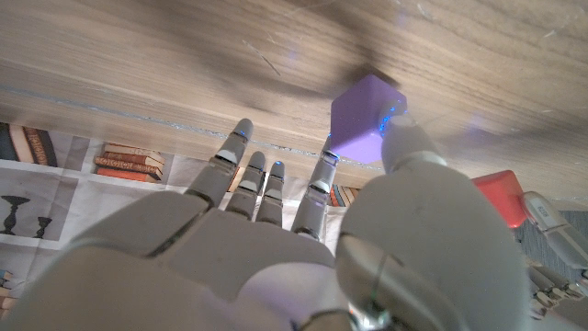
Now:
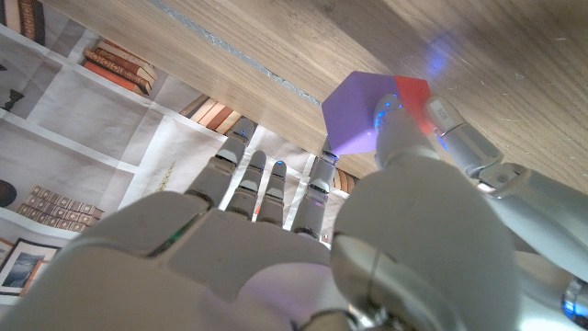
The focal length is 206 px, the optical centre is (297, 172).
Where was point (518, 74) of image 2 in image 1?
[513, 129]
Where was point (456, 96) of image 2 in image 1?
[458, 143]
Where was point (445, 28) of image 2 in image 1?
[440, 114]
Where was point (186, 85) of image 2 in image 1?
[192, 158]
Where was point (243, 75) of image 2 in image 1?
[249, 149]
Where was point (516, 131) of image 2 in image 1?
[520, 154]
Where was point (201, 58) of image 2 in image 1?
[207, 144]
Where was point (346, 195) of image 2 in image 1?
hidden
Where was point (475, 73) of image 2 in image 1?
[473, 131]
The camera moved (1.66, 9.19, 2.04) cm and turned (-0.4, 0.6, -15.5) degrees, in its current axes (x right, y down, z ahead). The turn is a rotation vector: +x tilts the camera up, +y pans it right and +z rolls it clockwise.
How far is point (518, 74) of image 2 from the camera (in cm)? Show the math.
Same point in image 1: (513, 129)
Lens distortion: small, but non-square pixels can throw off triangulation
Depth ≈ 17.2 cm
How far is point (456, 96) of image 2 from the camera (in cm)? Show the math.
Same point in image 1: (458, 143)
Lens distortion: small
Corrected for the turn = (458, 143) rotated by (0.4, -0.6, 15.5) degrees = (457, 185)
Shift in y = 185 - 96 = 89 px
Pixels from centre = 185 - 172 = 13 px
Depth = (focal length * move down - pixels from centre * move ahead) / shift = (206 * 9.19 - 13 * 2.04) / 89 = (1893.14 - 26.52) / 89 = 1866.62 / 89 = 21.0 cm
